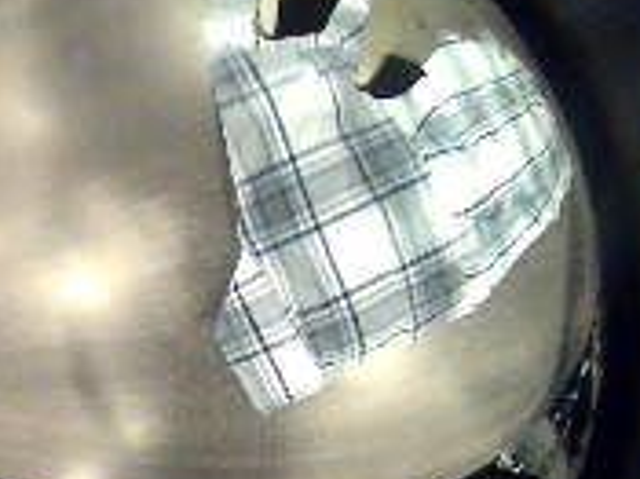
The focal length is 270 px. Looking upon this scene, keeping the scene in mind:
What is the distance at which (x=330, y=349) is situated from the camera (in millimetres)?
136

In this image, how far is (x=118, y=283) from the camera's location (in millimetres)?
144

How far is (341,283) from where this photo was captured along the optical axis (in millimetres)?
138

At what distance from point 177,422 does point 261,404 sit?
0.105m

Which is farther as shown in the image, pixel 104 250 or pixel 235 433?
pixel 235 433

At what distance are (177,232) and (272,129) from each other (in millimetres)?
84

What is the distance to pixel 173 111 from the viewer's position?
15.0 cm

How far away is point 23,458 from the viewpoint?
111mm

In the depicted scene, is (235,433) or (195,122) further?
(235,433)

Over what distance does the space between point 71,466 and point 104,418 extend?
0.101 metres

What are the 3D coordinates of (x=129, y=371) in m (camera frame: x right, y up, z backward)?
(-0.125, -0.095, -0.150)

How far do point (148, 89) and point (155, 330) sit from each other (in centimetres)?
16.0

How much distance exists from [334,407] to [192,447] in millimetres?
119

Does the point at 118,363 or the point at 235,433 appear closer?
the point at 118,363

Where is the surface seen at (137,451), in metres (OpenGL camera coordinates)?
(-0.129, -0.184, -0.156)

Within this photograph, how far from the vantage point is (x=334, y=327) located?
0.443 feet

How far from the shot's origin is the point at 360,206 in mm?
143

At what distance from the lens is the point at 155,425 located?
160 millimetres

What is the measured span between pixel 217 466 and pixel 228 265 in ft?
0.573

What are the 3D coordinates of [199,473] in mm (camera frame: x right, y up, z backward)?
(-74, -202, -176)

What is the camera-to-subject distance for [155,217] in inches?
5.90
